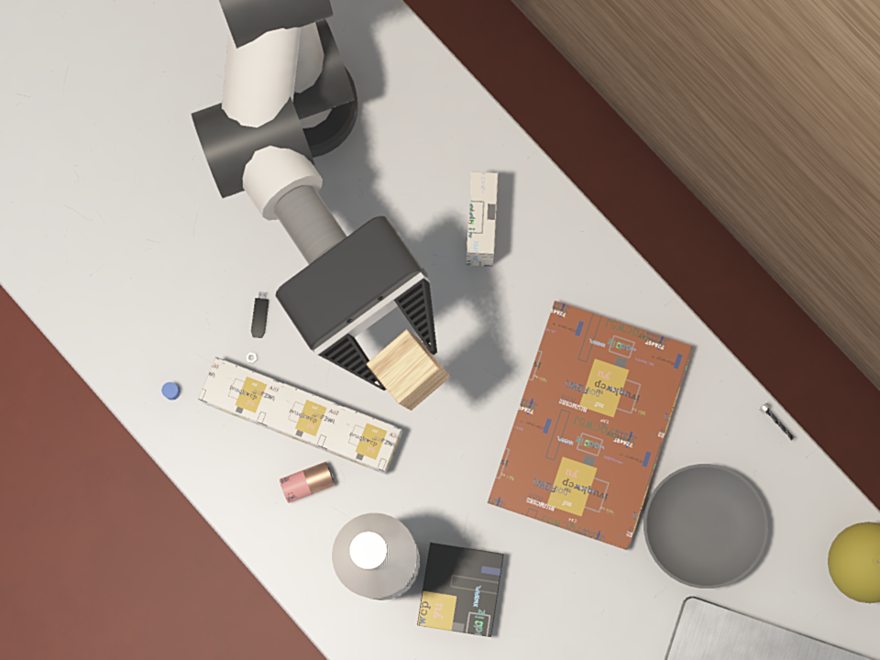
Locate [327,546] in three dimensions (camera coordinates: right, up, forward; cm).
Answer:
(-11.2, -21.7, 179.9)

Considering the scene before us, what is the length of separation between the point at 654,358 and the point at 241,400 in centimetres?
41.5

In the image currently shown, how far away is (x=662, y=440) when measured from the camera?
70.70 inches

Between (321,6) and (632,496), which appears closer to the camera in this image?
(321,6)

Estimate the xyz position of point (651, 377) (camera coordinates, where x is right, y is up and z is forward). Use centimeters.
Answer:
(21.2, -4.7, 180.6)

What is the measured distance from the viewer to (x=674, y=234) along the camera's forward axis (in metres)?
2.517

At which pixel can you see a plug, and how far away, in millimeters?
[259, 315], 1832 millimeters

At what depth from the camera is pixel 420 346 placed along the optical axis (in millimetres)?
1566

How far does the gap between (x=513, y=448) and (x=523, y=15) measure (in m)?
0.961

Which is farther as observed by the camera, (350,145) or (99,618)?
(99,618)

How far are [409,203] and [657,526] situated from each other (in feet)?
1.359

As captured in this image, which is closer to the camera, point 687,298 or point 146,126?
point 146,126

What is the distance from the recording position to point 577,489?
1789 millimetres

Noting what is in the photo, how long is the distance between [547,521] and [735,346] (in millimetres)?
788

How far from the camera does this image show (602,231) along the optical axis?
6.066 feet

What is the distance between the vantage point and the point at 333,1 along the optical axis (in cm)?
189.0

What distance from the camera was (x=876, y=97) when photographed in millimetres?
1763

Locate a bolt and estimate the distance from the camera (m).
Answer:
(775, 420), 1.809 m

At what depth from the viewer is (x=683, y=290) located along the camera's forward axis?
250.4 cm
